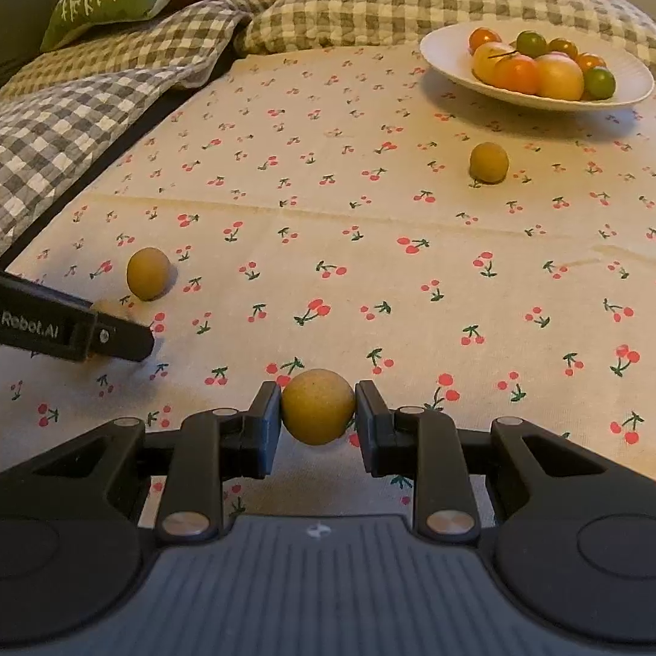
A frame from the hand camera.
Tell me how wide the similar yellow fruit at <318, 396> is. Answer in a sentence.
Side to side, the width of the similar yellow fruit at <318, 396> is about 22mm.

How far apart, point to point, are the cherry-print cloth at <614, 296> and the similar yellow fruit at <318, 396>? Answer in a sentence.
Measured in 3D, the distance from the cherry-print cloth at <614, 296> to the similar yellow fruit at <318, 396> is 164mm.

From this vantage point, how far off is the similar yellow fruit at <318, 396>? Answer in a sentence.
The range from the camera to the similar yellow fruit at <318, 396> is 132mm.

